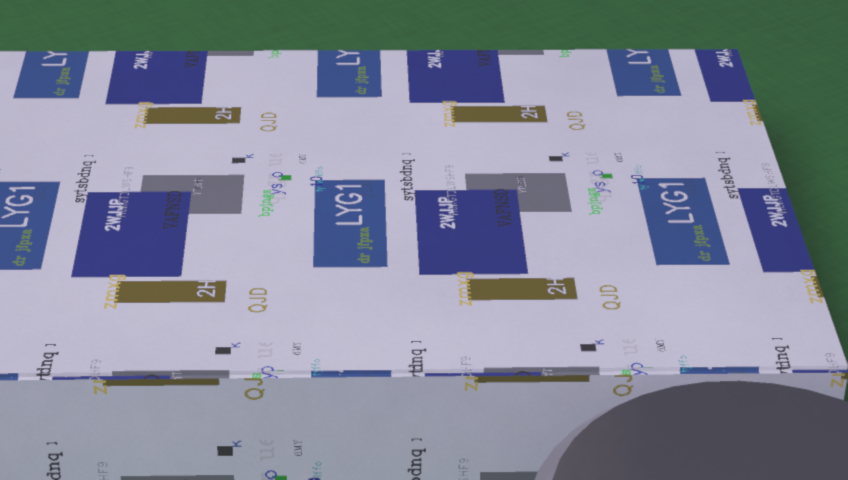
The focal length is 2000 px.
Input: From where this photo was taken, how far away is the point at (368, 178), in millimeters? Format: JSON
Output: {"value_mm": 458}
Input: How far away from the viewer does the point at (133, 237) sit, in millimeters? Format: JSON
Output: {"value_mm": 436}
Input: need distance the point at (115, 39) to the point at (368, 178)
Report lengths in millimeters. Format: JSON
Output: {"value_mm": 153}
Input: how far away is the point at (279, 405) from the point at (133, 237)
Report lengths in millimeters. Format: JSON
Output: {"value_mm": 60}
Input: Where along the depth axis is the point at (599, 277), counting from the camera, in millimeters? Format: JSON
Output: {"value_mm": 426}
